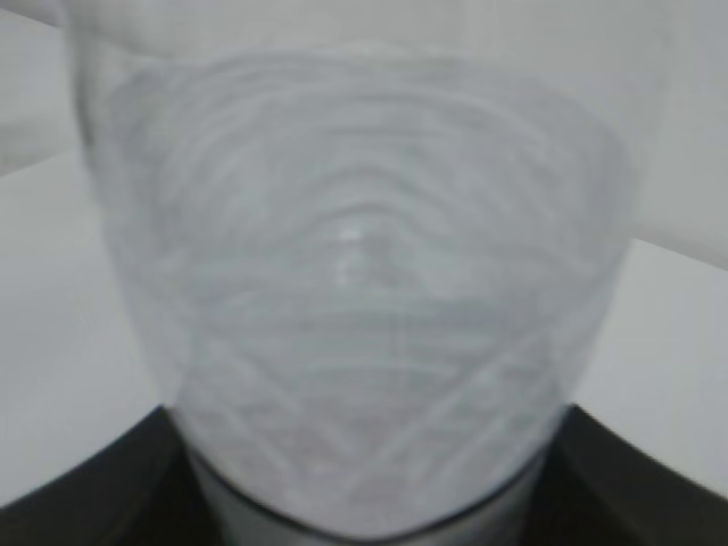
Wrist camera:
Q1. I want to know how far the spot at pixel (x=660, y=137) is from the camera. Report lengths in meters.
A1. 0.381 meters

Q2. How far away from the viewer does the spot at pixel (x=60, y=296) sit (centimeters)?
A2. 33.0 centimeters

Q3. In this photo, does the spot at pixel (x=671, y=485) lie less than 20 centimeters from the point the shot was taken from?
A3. yes

